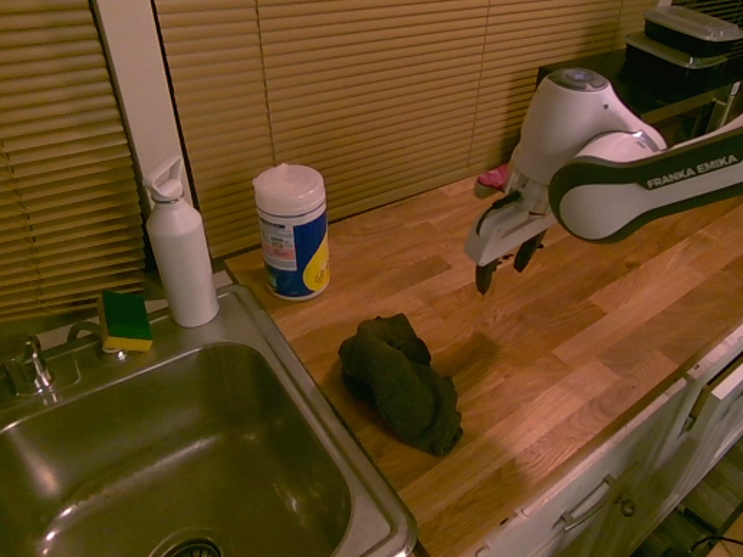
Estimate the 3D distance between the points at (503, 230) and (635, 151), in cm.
19.4
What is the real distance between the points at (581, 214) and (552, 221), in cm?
23.8
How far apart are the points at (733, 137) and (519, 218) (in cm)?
29.3
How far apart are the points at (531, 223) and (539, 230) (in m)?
0.04
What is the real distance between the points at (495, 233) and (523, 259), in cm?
19.3
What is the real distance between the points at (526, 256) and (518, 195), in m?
0.18
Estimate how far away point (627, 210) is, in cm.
57.6
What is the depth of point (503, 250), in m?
0.77
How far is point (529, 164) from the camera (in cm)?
71.0
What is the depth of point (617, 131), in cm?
65.3
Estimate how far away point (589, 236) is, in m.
0.61
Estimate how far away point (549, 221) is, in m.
0.82
